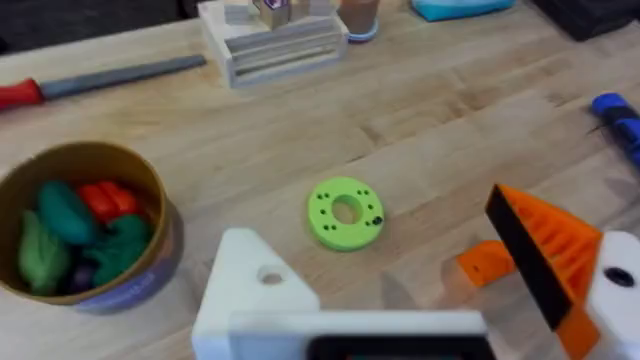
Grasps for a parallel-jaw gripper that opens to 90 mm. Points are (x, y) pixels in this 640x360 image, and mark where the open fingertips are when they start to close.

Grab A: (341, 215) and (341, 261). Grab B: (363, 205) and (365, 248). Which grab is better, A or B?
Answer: A

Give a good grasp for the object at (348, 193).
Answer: [[344, 215], [385, 237]]

